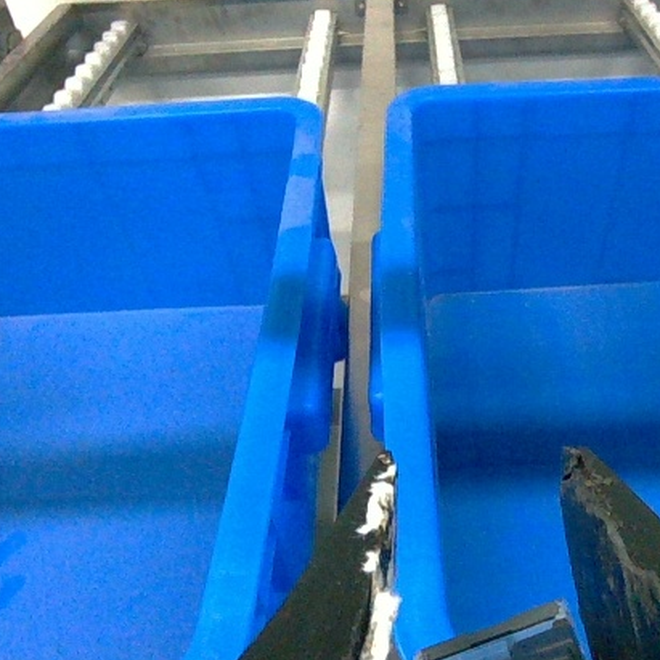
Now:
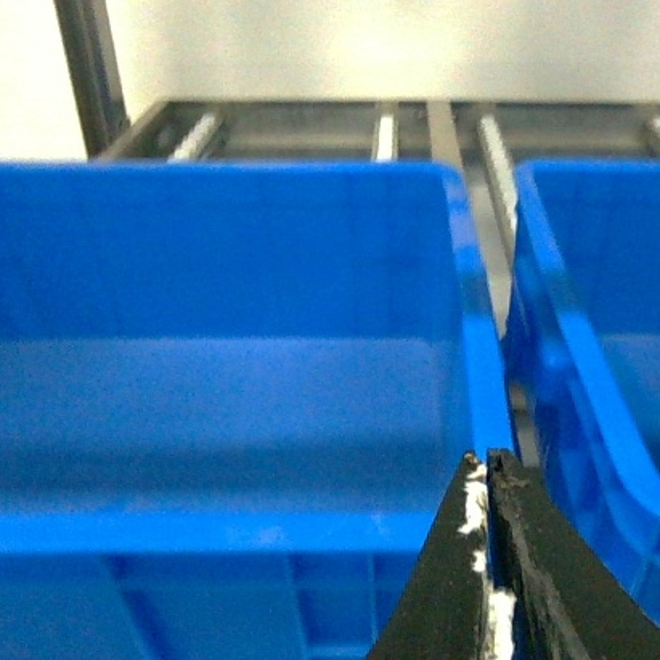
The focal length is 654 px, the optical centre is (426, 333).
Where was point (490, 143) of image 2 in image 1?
[437, 38]
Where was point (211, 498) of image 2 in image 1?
[56, 514]
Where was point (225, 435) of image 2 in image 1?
[81, 434]
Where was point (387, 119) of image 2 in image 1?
[323, 13]
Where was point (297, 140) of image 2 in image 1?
[223, 44]
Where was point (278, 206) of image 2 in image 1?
[110, 162]
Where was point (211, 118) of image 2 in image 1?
[122, 21]
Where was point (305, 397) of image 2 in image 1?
[176, 382]
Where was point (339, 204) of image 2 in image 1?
[183, 157]
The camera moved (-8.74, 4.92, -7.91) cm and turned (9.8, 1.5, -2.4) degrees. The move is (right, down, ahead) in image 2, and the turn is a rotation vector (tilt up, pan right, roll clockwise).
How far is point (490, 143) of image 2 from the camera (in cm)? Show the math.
Match in image 1: (437, 38)
Lens distortion: small
Corrected for the turn = (437, 38) rotated by (-9.8, -1.5, 2.4) degrees = (429, 164)
Parallax in x = 429 - 490 = -61 px
Pixels from centre = 429 - 426 = 3 px
Depth = (focal length * move right - pixels from centre * move ahead) / parallax = (654 * (-8.74) - 3 * (-7.91)) / (-61) = (-5715.96 - (-23.73)) / (-61) = -5692.23 / (-61) = 93.3 cm
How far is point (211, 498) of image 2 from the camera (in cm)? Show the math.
Match in image 1: (56, 514)
Lens distortion: small
Corrected for the turn = (56, 514) rotated by (-9.8, -1.5, 2.4) degrees = (-2, 628)
Parallax in x = -2 - 211 = -213 px
Pixels from centre = -2 - 426 = -428 px
Depth = (focal length * move right - pixels from centre * move ahead) / parallax = (654 * (-8.74) - (-428) * (-7.91)) / (-213) = (-5715.96 - 3385.48) / (-213) = -9101.44 / (-213) = 42.7 cm
